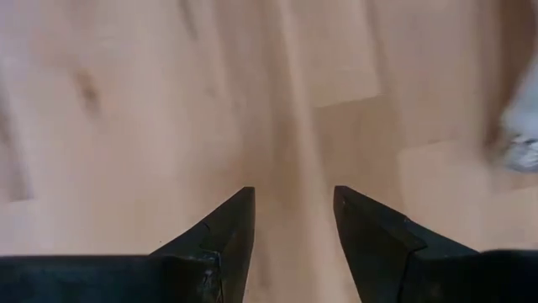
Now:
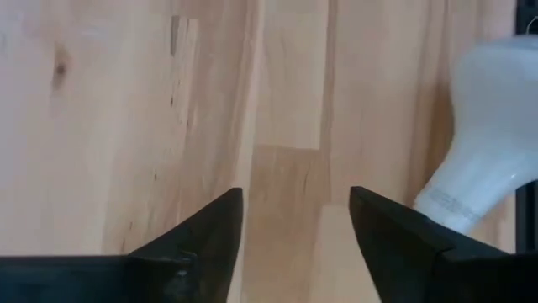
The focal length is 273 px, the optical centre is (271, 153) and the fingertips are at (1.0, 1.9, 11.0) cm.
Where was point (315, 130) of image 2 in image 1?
[372, 74]
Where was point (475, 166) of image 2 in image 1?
out of view
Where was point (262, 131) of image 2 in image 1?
[315, 91]
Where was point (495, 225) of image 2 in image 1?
out of view
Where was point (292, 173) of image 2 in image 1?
[359, 123]
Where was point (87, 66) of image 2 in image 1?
[113, 81]
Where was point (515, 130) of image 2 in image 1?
out of view
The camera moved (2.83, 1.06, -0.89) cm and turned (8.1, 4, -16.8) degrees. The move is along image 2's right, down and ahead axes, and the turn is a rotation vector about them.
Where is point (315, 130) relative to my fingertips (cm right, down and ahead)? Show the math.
Match in image 1: (372, 74)
Lens distortion: small
Corrected for the turn = (372, 74) rotated by (-8.1, -4, 16.8) degrees = (361, 143)
Parallax in x = 361 − 315 = 46 px
Pixels from centre = 361 − 271 = 90 px
Depth = (focal length × move right − pixels from centre × move ahead) ÷ parallax = (273 × 2.83 − 90 × (-0.89)) ÷ 46 = (772.59 − (-80.1)) ÷ 46 = 852.69 ÷ 46 = 18.5 cm
Right of the camera = (x − centre x) × depth ÷ focal length = (315 − 271) × 18.5 ÷ 273 = 3.0 cm
Down from the camera = (y − centre y) × depth ÷ focal length = (130 − 153) × 18.5 ÷ 273 = -1.6 cm
Offset = (right, down, depth) − fingertips = (3.0, -1.6, 18.5) − (1.0, 1.9, 11.0) = (2.0, -3.5, 7.5) cm
If I closed now, would that point be between the fingertips? no
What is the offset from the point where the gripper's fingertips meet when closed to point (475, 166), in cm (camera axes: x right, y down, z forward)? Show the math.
Match in image 1: out of view, so can't triangulate
Estimated depth ≈ 14.6 cm
Right of the camera ≈ 11.1 cm
Down from the camera ≈ 0.7 cm
Offset = (right, down, depth) − fingertips = (11.1, 0.7, 14.6) − (1.0, 1.9, 11.0) = (10.1, -1.2, 3.6) cm
If I closed now, would that point be between the fingertips? no
